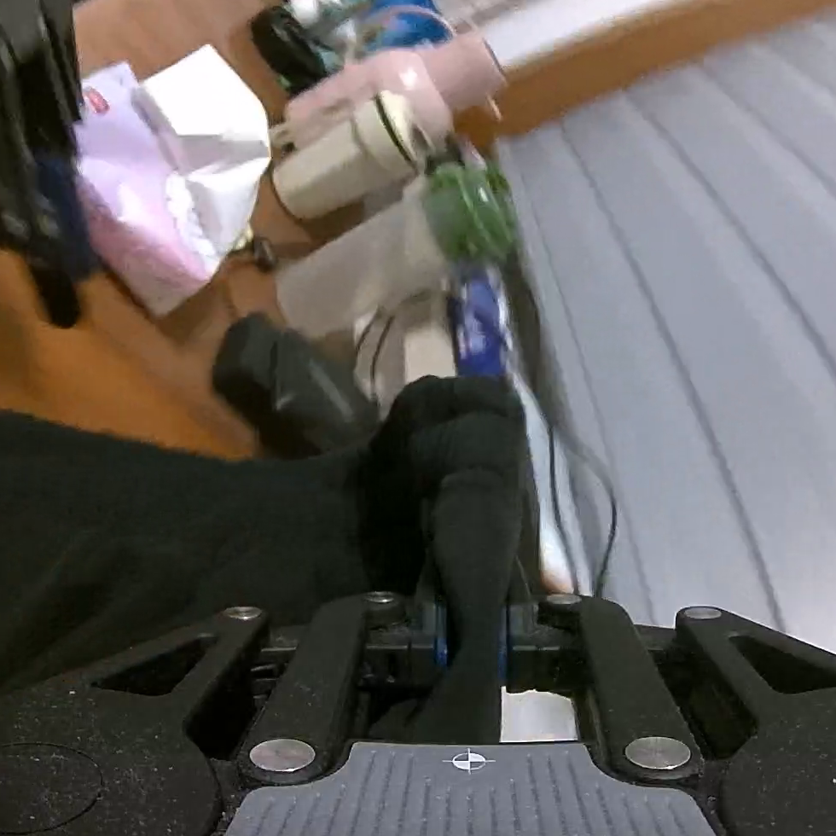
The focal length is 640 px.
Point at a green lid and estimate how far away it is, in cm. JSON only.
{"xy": [469, 210], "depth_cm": 47.3}
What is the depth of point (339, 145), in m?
0.568
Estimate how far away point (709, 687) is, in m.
0.074
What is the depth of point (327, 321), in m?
0.543
